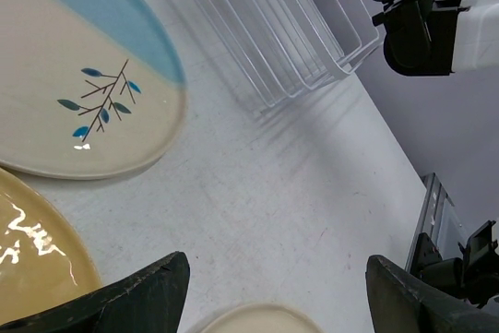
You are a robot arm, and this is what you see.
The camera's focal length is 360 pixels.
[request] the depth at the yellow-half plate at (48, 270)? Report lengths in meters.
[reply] 0.211 metres
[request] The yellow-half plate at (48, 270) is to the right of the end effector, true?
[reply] no
